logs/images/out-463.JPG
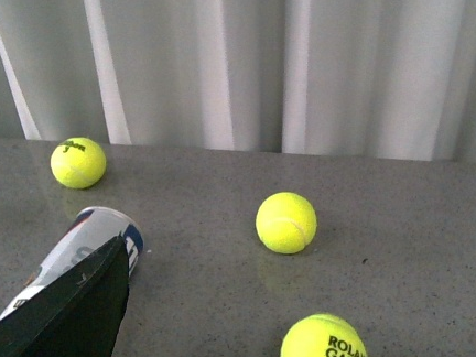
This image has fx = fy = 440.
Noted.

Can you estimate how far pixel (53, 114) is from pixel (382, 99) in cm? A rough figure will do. Approximately 53 centimetres.
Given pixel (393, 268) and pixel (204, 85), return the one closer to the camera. Pixel (393, 268).
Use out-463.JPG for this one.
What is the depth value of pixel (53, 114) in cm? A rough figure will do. Approximately 73 centimetres.
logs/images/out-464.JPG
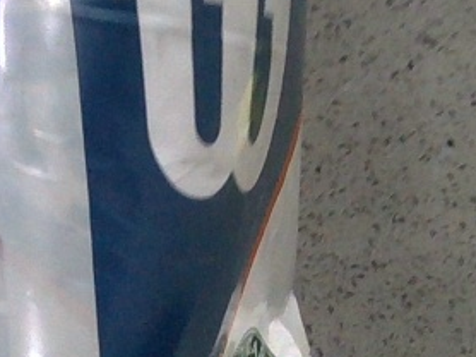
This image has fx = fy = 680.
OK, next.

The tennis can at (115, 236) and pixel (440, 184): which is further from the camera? Pixel (440, 184).
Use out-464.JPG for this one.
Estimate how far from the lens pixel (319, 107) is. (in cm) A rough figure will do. Approximately 19 centimetres.
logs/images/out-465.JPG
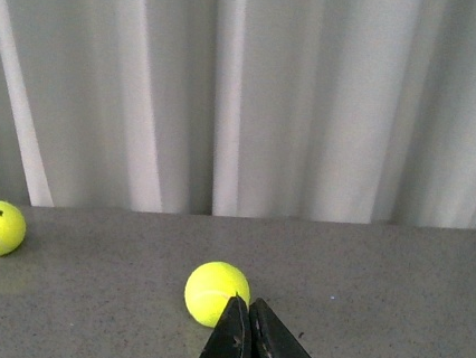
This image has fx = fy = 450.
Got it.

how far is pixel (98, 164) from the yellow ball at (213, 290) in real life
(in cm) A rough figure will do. Approximately 33 centimetres.
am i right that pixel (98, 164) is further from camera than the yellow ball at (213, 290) Yes.
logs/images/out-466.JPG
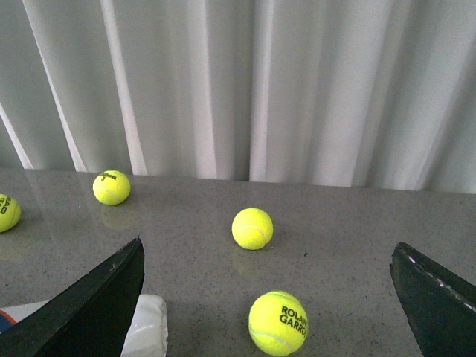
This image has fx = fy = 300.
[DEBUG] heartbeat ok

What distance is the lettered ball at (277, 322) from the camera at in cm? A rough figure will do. Approximately 32 centimetres.
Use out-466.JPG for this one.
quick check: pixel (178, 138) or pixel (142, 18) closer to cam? Pixel (142, 18).
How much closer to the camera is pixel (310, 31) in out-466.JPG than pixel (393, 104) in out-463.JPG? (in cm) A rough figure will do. 10 centimetres.
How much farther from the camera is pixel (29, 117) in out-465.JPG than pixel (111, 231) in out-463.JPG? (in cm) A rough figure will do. 15 centimetres.
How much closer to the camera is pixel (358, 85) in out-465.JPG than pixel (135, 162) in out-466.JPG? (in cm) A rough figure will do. 12 centimetres.
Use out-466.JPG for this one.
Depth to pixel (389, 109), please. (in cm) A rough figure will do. Approximately 62 centimetres.
